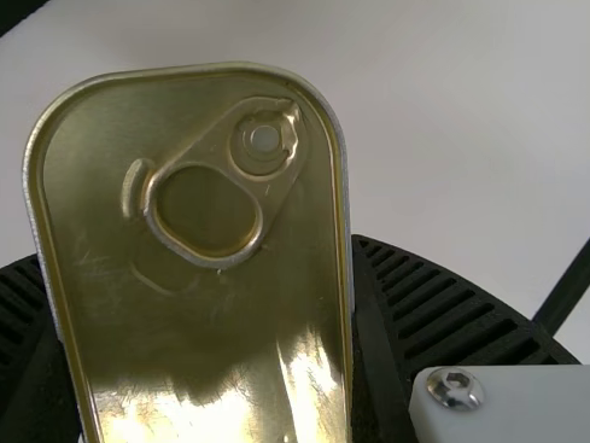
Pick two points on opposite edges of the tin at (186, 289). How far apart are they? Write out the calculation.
Physical span ≈ 5.5 cm
Endpoints: (50, 297), (351, 281)
Apparent span = √((351 − 50)² + (297 − 281)²) = 301 px
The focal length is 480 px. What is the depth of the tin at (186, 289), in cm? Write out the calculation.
Distance = focal length × physical span / apparent span = 480 × 5.5 / 301 = 8.8 cm
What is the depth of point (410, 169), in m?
0.258
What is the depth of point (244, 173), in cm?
8.5
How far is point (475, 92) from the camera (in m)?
0.260
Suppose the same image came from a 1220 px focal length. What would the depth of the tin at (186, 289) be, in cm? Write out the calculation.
Distance = focal length × physical span / apparent span = 1220 × 5.5 / 301 = 22.3 cm
